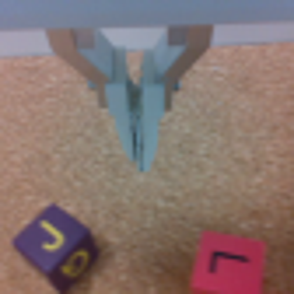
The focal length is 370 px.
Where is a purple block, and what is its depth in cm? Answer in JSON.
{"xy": [54, 243], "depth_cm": 21.9}
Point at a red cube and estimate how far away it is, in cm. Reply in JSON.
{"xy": [225, 264], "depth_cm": 20.1}
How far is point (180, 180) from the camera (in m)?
0.283
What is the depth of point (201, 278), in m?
0.197
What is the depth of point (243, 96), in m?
0.334
